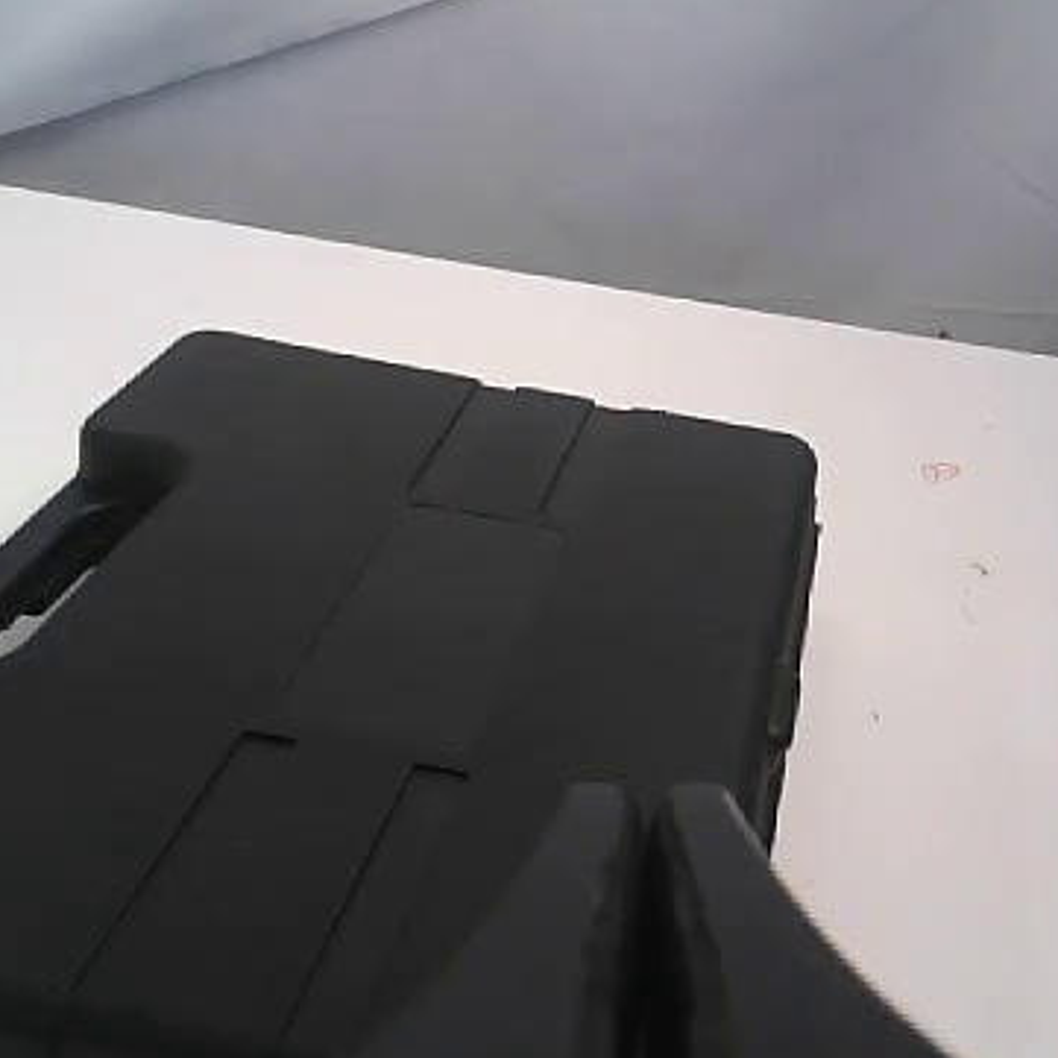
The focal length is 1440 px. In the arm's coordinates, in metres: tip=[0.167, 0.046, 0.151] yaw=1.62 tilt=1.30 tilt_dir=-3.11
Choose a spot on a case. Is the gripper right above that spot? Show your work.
Case: pixel (274, 740)
Spot straight below the gripper: below the image
Gap right in the image ~ -0.063 m
Gap up in the image ~ 0.144 m
Image right, in the arm's axes = (cos(yaw), sin(yaw)) = (cos(1.62), sin(1.62)) = (-0.049, 0.999)
Image up, in the arm's axes = (-sin(yaw), cos(yaw)) = (-0.999, -0.049)
Move = gap right * image right + gap up * image up = -0.063 * (-0.049, 0.999) + 0.144 * (-0.999, -0.049) = (-0.141, -0.070) m
Target = tip + move = (0.167, 0.046) + (-0.141, -0.070) = (0.026, -0.024) m
Distance to move = sqrt((-0.141)**2 + (-0.070)**2) = 0.157 m
Lined up (within 0.02 m)? 0.157 >= 0.02, so no
